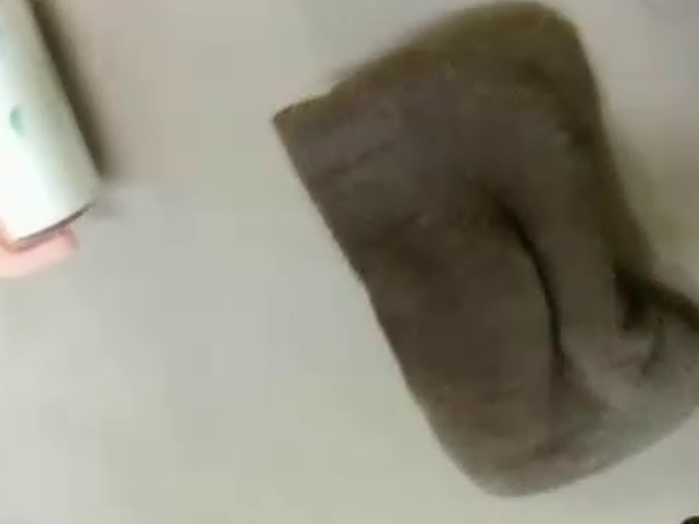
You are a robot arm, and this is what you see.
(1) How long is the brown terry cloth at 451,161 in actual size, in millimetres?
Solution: approximately 153 millimetres
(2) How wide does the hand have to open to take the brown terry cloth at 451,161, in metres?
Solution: approximately 0.09 metres
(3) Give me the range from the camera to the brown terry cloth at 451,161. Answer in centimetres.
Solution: approximately 22 centimetres
